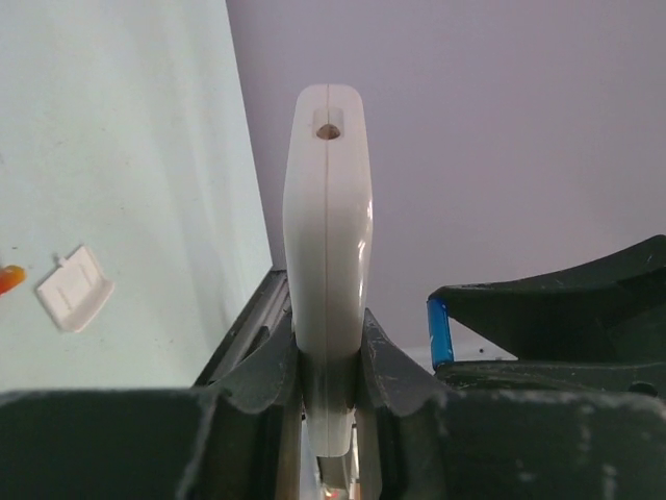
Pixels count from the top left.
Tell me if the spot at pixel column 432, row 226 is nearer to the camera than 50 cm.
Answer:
nope
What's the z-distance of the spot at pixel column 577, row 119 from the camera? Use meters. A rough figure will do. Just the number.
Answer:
0.69
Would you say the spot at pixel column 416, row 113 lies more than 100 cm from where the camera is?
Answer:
nope
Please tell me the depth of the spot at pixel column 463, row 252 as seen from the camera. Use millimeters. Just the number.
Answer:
777
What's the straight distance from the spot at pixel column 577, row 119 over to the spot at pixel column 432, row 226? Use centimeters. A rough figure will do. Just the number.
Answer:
30
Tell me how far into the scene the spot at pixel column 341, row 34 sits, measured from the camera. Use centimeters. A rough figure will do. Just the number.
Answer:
69
